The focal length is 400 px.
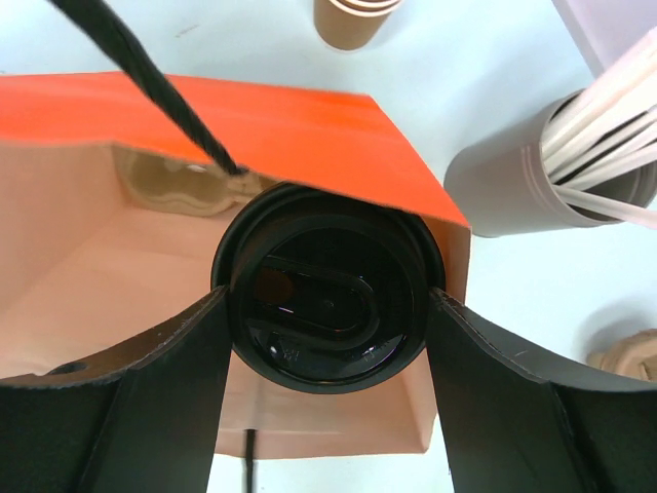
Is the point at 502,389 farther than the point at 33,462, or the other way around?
the point at 502,389

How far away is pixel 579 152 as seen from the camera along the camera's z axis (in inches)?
13.14

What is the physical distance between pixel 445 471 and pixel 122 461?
1.434 ft

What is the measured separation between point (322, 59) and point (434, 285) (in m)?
0.34

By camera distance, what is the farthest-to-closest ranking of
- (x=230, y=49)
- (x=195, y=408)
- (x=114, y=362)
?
(x=230, y=49)
(x=195, y=408)
(x=114, y=362)

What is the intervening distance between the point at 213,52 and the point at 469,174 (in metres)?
0.28

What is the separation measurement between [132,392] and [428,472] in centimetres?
43.2

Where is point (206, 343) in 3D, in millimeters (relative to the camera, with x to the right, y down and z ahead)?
(-35, 26, 112)

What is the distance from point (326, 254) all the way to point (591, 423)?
102 mm

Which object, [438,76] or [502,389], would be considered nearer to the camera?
[502,389]

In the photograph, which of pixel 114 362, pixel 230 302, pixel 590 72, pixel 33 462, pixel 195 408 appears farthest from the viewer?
pixel 590 72

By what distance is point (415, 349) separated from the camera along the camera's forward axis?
0.15 metres

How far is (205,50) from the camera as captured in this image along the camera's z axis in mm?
396

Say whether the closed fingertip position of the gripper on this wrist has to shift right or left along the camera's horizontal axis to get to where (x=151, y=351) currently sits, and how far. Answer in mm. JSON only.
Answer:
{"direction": "left", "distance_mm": 38}

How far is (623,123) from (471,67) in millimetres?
186

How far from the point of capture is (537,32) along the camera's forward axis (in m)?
0.46

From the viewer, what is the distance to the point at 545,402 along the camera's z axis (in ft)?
0.21

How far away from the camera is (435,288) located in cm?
14.1

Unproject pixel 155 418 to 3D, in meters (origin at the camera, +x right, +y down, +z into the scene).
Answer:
(-0.036, 0.034, 0.080)

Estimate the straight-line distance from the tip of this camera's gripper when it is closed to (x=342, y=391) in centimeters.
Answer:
4.0

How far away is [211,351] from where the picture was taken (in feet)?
0.38

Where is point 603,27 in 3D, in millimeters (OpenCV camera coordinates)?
(317, -261, 467)

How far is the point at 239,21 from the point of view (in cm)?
40.2

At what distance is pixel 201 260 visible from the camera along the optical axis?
37.0 centimetres

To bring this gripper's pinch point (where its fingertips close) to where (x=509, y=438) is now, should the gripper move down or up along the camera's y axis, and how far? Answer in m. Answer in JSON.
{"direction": "down", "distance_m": 0.019}

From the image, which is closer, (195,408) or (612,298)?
(195,408)

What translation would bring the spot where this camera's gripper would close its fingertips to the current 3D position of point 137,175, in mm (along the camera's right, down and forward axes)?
(-178, -85, 216)
